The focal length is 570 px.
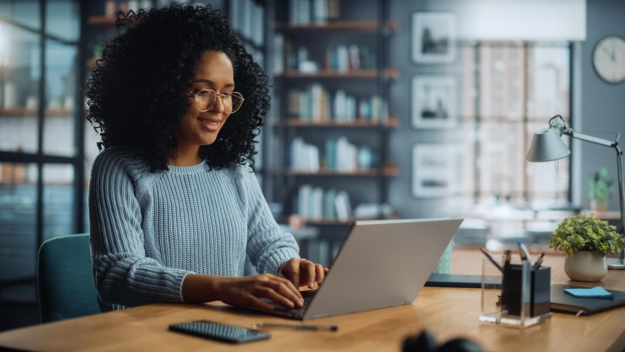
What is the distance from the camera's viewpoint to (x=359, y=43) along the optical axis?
17.9 ft

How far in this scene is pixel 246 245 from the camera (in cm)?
164

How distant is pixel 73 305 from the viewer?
150 centimetres

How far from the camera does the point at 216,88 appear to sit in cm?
149

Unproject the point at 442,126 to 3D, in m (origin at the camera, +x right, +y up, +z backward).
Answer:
(1.24, 0.47, -5.44)

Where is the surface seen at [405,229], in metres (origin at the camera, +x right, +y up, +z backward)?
(0.17, -0.10, -1.02)

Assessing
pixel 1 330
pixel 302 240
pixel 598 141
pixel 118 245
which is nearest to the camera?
pixel 118 245

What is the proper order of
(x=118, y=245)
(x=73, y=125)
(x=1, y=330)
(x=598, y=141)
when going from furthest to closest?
(x=73, y=125)
(x=1, y=330)
(x=598, y=141)
(x=118, y=245)

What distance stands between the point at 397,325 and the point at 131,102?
919 millimetres

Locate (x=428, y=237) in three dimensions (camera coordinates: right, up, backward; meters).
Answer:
(0.22, -0.12, -1.08)

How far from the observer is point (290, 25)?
518 centimetres

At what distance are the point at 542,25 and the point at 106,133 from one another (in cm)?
496

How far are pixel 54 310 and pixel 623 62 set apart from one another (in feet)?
18.1

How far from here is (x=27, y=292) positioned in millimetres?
2980

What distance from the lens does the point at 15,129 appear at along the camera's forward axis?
112 inches

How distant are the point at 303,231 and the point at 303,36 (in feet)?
6.37

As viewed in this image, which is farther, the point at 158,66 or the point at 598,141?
the point at 598,141

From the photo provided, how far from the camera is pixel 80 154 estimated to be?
11.2 feet

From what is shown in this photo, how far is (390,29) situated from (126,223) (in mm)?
4414

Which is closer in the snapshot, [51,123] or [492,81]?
[51,123]

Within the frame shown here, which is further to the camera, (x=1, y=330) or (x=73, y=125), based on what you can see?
(x=73, y=125)

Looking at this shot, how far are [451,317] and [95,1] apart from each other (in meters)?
3.52

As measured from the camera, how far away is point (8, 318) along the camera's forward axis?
2848 millimetres
